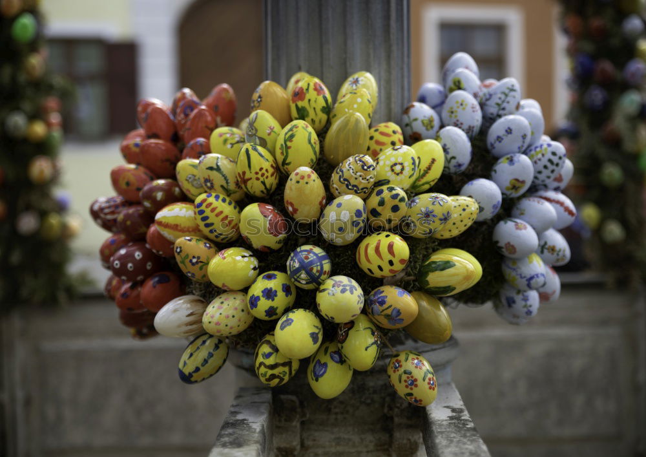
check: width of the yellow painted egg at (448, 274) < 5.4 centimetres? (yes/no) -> Yes
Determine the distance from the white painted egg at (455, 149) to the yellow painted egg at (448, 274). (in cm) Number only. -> 13.3
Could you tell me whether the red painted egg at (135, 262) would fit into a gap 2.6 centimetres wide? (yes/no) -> No
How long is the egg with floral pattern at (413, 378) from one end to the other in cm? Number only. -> 5.8
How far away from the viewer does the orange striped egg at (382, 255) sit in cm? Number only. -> 78.7
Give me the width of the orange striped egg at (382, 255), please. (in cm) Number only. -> 4.3
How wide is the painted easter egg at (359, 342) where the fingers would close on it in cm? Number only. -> 4.0
